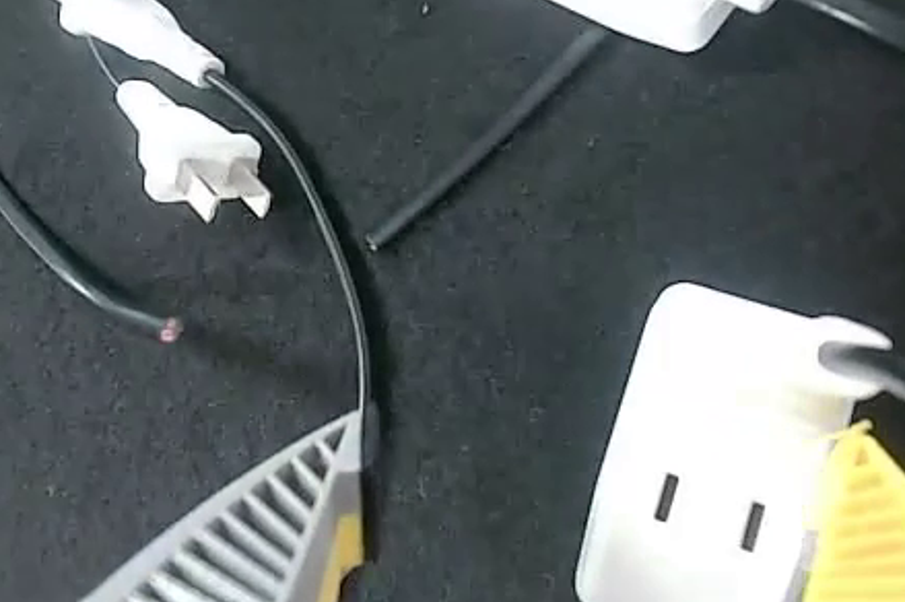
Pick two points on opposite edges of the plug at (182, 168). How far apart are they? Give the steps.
Physical size ≈ 2.1 cm
Edges: (166, 201), (209, 118)
Size in the image = sqrt((209 - 166)^2 + (201 - 118)^2) = 93 px
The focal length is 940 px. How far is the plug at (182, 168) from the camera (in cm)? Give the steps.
Depth = focal length * physical size / size in the image = 940 * 2.1 / 93 = 21.2 cm
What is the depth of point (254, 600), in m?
0.09
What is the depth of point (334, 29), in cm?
20.9
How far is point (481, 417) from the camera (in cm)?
16.8
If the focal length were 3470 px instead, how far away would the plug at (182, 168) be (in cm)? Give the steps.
Depth = focal length * physical size / size in the image = 3470 * 2.1 / 93 = 78.4 cm
